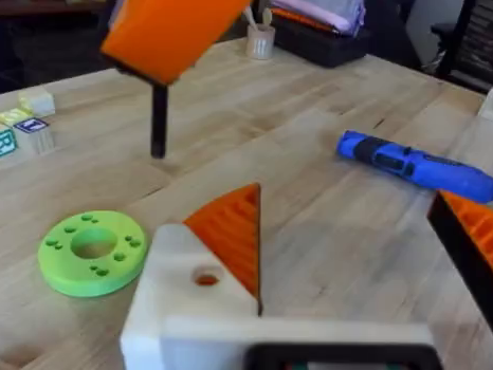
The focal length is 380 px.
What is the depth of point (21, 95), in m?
0.534
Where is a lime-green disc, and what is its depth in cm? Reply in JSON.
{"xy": [92, 252], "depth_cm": 35.8}
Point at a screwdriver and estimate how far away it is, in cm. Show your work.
Location: (433, 172)
Edge pixels: (422, 186), (431, 155)
Apparent span = sqrt((431 - 422)**2 + (186 - 155)**2) = 32 px
Actual span ~ 4.3 cm
Distance from the camera = focal length * actual span / apparent span = 380 * 4.3 / 32 = 51.1 cm
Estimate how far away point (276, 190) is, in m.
0.477
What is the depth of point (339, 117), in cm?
66.1
